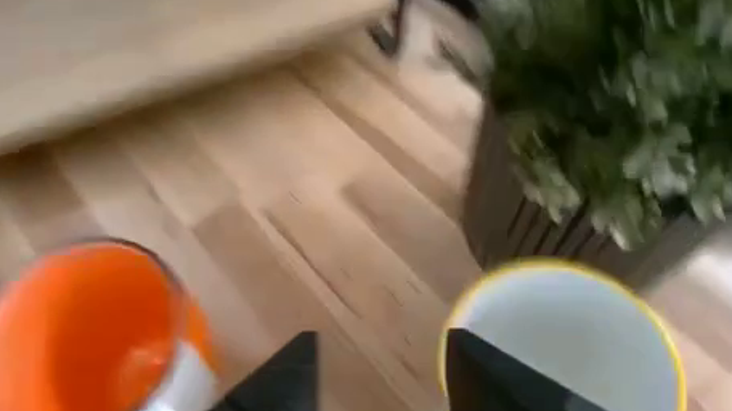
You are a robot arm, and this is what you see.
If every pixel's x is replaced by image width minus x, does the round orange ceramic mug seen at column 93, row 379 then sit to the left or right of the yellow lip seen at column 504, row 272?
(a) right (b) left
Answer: (a) right
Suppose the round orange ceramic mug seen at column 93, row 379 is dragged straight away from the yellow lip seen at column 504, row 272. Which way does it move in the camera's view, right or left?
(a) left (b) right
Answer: (a) left
